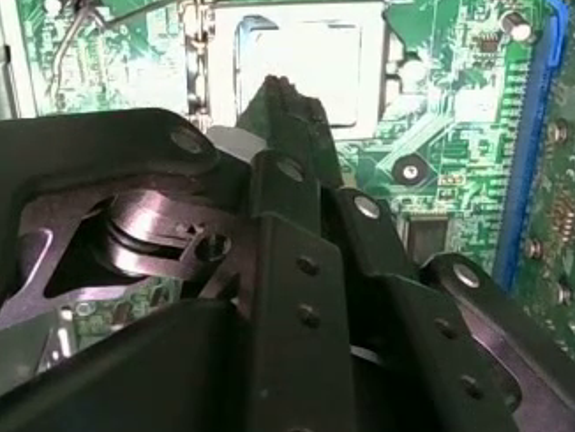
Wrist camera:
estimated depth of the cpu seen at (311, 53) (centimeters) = 21.3
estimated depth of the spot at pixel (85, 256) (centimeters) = 11.6
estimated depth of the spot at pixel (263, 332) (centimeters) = 7.8
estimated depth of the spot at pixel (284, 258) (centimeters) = 9.4
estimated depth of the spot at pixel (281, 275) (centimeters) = 9.0
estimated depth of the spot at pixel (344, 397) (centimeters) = 7.5
